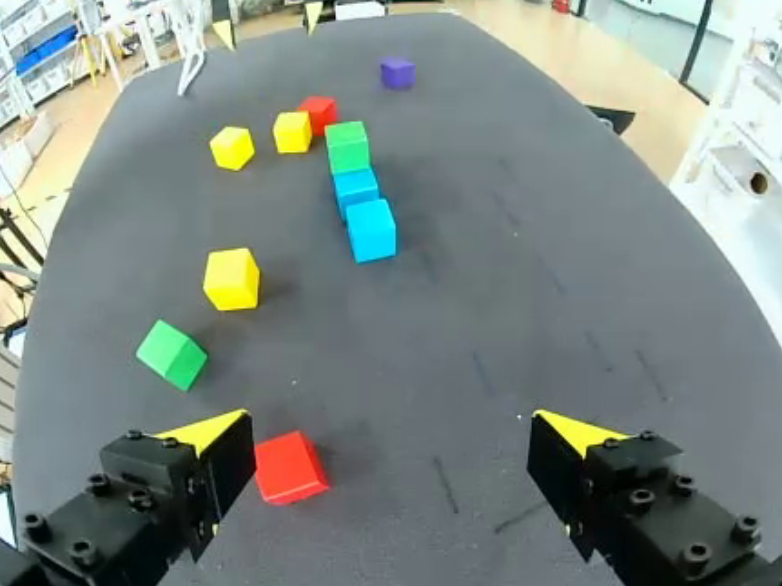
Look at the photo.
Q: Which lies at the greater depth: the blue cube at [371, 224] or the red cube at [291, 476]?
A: The blue cube
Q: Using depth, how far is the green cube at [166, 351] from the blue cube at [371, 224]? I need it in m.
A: 0.158 m
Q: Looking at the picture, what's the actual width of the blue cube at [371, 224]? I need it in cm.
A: 3.2 cm
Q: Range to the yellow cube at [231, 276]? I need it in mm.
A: 231 mm
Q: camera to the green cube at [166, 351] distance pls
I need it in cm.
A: 19.8 cm
